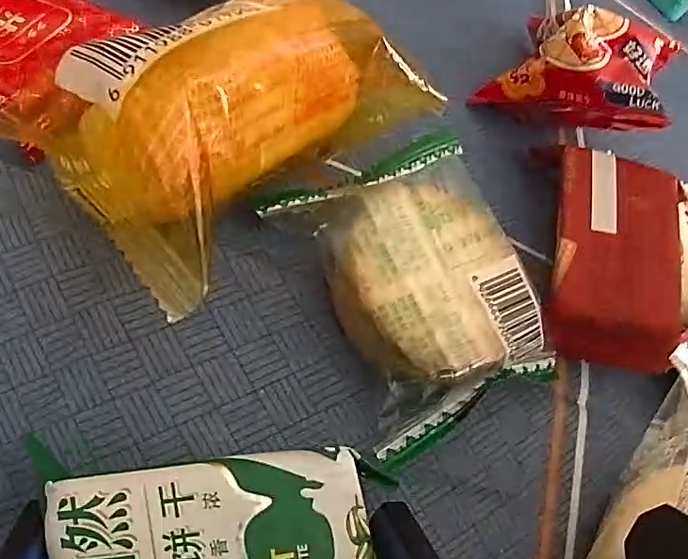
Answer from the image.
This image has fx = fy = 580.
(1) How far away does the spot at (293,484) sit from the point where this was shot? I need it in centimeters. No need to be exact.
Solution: That's 10 cm.
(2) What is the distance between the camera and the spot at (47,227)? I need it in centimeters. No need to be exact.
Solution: Somewhere near 13 cm.
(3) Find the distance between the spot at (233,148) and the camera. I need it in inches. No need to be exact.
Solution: 5 in.
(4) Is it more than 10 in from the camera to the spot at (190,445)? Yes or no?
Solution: No
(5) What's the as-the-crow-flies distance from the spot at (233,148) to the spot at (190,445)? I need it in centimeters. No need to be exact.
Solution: My estimate is 7 cm.
